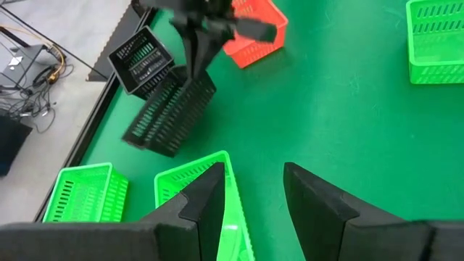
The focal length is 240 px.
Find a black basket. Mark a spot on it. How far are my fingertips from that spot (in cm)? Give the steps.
Where the fingertips would meet: pixel (255, 174), depth ≈ 11.0 cm
Black basket: pixel (156, 133), depth ≈ 34.5 cm
Forward = object depth − fingertip depth = 34.5 − 11.0 = 23.5 cm
Right of the fingertips ≈ -12.3 cm
Down from the fingertips ≈ -2.0 cm
Straight-line distance = √(forward² + right² + down²) = √(23.5² + (-12.3)² + (-2.0)²) = 26.6 cm
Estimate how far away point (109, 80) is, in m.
0.548
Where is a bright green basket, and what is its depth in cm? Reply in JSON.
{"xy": [175, 178], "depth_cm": 35.2}
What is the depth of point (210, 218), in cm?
7.0
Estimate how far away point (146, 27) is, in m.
0.523
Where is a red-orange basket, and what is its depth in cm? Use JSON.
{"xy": [243, 49], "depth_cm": 40.2}
